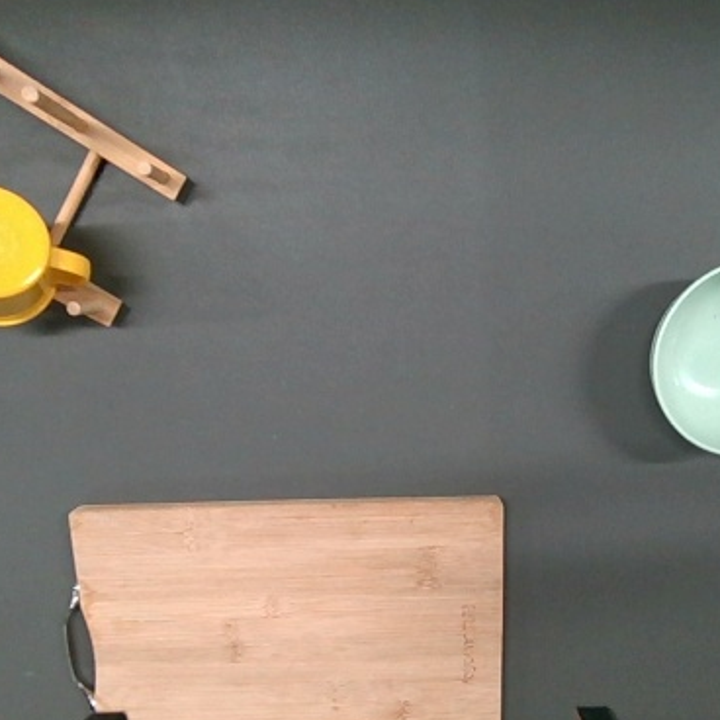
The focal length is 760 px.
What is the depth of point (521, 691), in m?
0.627
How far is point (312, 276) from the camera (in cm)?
54.7
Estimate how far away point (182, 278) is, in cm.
54.6
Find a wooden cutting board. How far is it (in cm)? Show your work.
Pixel: (294, 638)
Endpoints: (93, 645), (502, 635)
Size in pixels = sqrt((502 - 93)**2 + (645 - 635)**2) = 409 px
True size ~ 32.5 cm
Distance = focal length * true size / size in pixels = 760 * 32.5 / 409 = 60.4 cm
